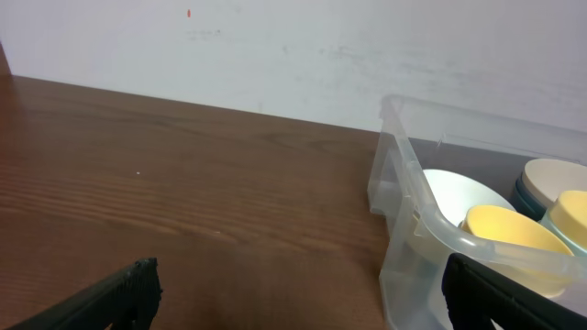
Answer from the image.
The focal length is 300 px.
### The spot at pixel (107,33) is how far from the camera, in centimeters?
approximately 55.7 centimeters

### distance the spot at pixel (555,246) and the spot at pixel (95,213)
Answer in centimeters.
approximately 43.8 centimeters

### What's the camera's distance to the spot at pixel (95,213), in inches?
approximately 12.8 inches

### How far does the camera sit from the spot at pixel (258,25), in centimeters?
approximately 53.8 centimeters

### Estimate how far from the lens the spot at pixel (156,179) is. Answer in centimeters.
approximately 39.1 centimeters

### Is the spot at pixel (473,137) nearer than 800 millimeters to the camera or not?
yes

